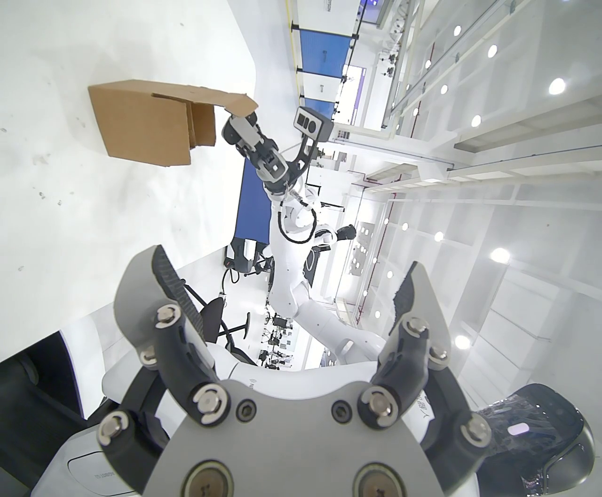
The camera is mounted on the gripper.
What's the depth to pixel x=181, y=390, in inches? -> 2.4 inches, roughly.
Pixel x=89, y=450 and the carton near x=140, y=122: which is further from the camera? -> My answer is pixel x=89, y=450.
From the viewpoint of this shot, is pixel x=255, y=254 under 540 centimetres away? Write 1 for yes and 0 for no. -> 1
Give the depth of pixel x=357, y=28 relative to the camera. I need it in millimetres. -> 3266 millimetres.
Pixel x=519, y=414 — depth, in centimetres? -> I'd estimate 37.9 centimetres.
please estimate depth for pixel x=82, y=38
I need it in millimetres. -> Close to 201 millimetres.
